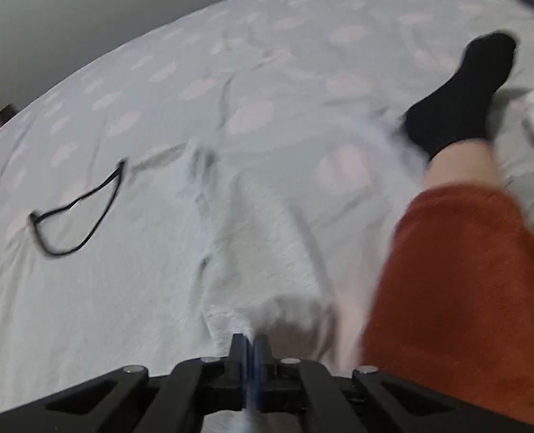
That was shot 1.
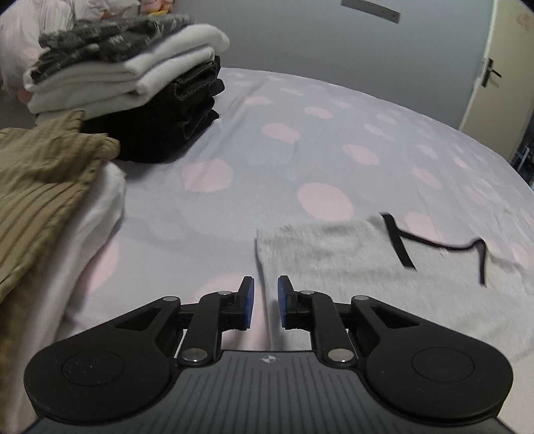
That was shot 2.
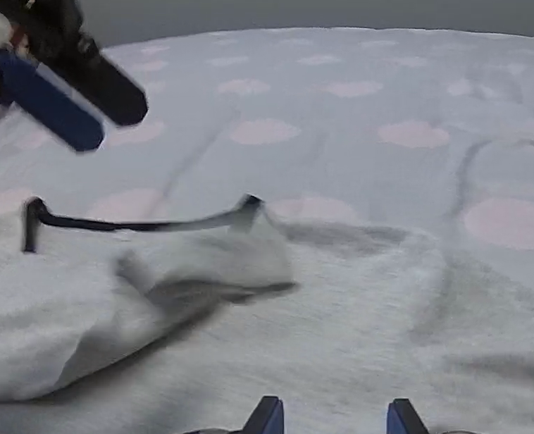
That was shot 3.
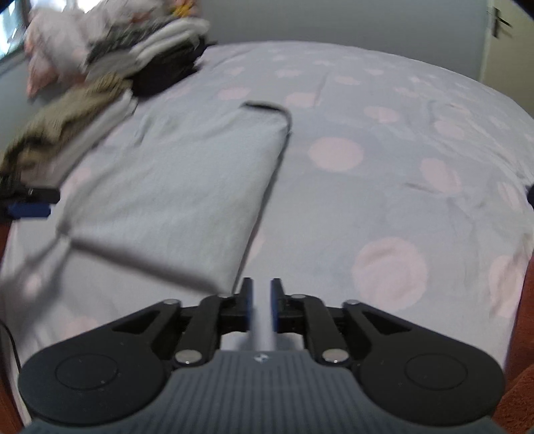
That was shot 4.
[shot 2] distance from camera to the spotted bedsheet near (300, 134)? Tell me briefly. Its depth is about 425 millimeters.
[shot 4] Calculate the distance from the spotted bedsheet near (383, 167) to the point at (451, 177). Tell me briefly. Looks like 107 millimeters.
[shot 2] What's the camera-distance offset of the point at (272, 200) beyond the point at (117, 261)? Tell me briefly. Looks like 88 millimeters.
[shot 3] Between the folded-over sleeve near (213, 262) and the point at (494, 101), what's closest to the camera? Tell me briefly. The folded-over sleeve near (213, 262) sits closer.
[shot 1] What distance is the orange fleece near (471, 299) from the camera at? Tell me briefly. 162 millimeters or so.
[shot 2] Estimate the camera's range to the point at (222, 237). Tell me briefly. Estimated at 235 millimeters.
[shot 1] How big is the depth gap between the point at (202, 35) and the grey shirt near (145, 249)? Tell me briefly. That's about 428 millimeters.
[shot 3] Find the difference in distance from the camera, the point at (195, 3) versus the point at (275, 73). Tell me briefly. Around 1143 millimeters, I think.
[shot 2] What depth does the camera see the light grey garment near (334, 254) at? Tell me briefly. Its depth is about 235 millimeters.
